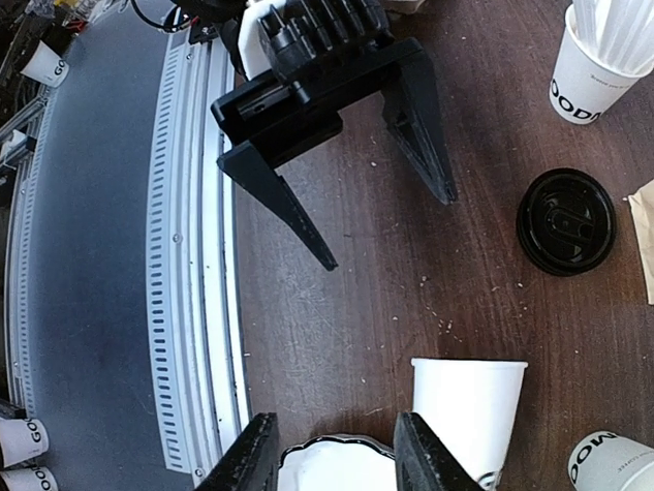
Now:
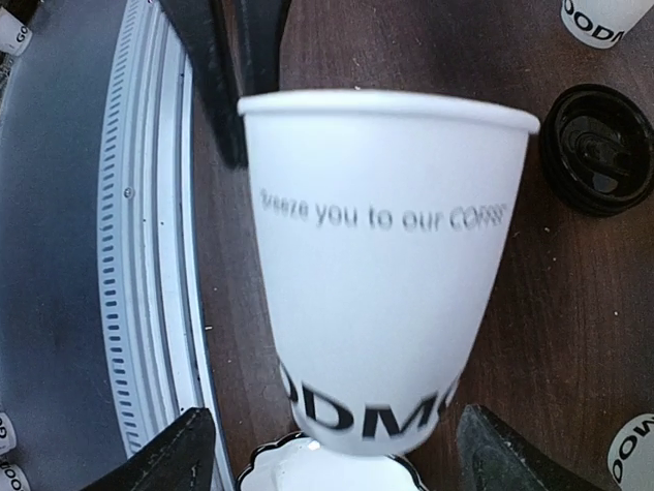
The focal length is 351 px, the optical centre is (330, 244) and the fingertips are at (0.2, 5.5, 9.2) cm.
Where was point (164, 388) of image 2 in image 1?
[205, 402]
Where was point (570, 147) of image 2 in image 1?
[542, 220]
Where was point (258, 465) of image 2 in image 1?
[286, 463]
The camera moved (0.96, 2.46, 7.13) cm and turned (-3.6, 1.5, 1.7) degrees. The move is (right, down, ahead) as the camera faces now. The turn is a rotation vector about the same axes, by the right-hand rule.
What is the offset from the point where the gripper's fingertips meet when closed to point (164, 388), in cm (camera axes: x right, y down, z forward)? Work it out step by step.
Match in image 1: (205, 402)
Lens distortion: too large to triangulate
Estimated depth ≈ 27.4 cm
Right of the camera ≈ -15.0 cm
Down from the camera ≈ 12.9 cm
Offset = (right, down, depth) − fingertips = (-15.0, 12.9, 27.4) − (0.2, 5.5, 9.2) = (-15.2, 7.4, 18.2) cm
Between the fingers? no
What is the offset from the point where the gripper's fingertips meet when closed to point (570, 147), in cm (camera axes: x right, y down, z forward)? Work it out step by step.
Match in image 1: (542, 220)
Lens distortion: too large to triangulate
Estimated depth ≈ 19.6 cm
Right of the camera ≈ 16.5 cm
Down from the camera ≈ -6.7 cm
Offset = (right, down, depth) − fingertips = (16.5, -6.7, 19.6) − (0.2, 5.5, 9.2) = (16.3, -12.2, 10.4) cm
Between the fingers? no
